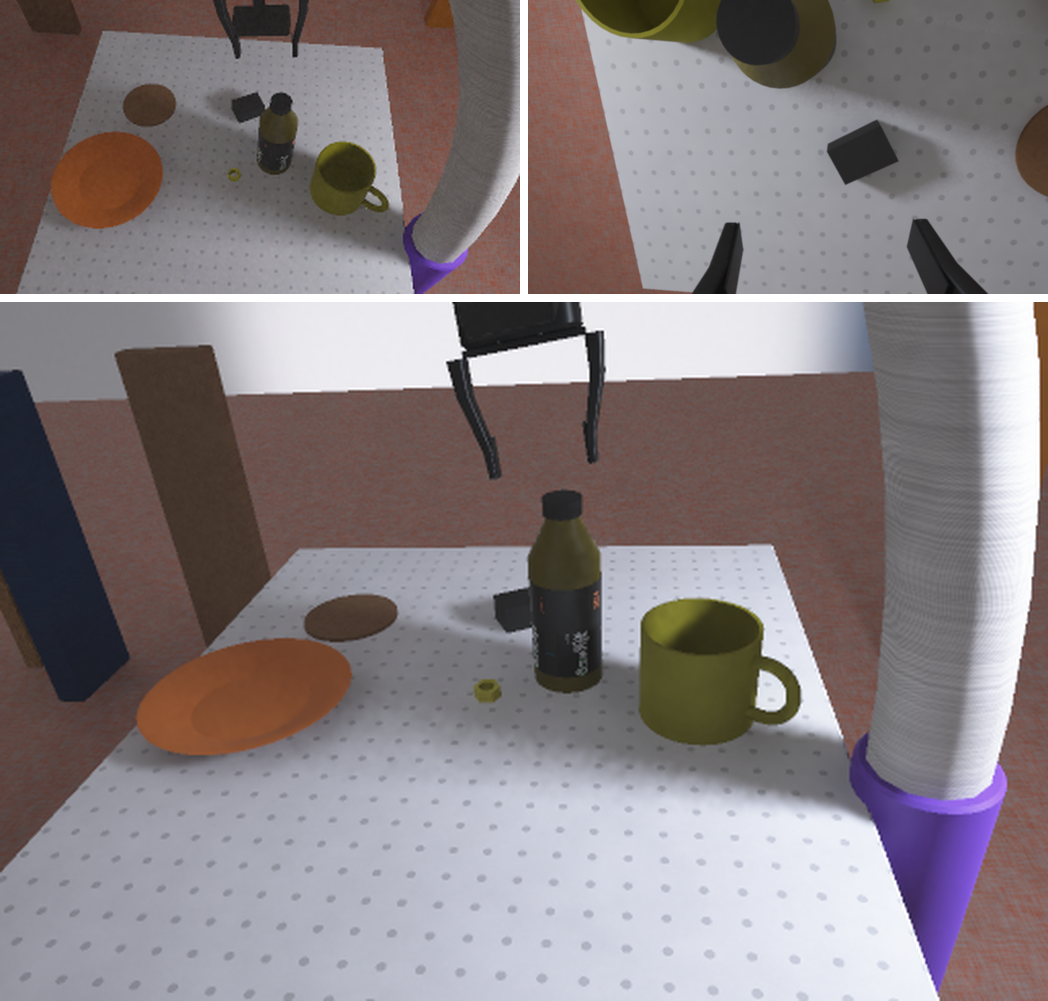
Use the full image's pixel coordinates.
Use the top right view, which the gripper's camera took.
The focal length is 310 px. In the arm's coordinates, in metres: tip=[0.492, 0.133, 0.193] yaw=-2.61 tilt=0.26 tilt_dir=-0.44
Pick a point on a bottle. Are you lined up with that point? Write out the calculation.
Bottle: pixel (776, 37)
Where the gripper would land: (831, 155)
Gap right in the picture ≈ -0.018 m
Gap up in the picture ≈ 0.087 m
Picture right, in the arm's axes = (cos(yaw), sin(yaw)) = (cos(-2.61), sin(-2.61)) = (-0.862, -0.507)
Picture up, in the arm's axes = (-sin(yaw), cos(yaw)) = (0.507, -0.862)
Move = gap right × picture right + gap up × picture up = -0.018 × (-0.862, -0.507) + 0.087 × (0.507, -0.862) = (0.060, -0.066) m
Goal = tip + move = (0.492, 0.133) + (0.060, -0.066) = (0.552, 0.067) m
Distance to move = √(0.060² + (-0.066)²) = 0.089 m
Lined up (within 0.02 m)? 0.089 ≥ 0.02, so no
